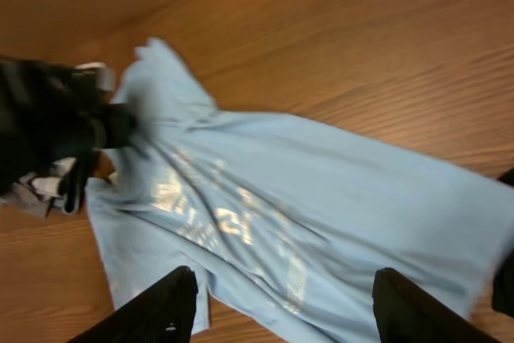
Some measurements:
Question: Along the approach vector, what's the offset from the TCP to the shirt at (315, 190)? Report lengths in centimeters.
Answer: The shirt at (315, 190): 32.4 centimeters.

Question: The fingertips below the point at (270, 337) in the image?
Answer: No.

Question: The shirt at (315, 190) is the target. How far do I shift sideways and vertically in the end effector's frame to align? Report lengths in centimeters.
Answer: Move 4.3 centimeters right and 14.0 centimeters down.

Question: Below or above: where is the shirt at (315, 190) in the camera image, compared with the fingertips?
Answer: The shirt at (315, 190) appears above the fingertips in the camera image.

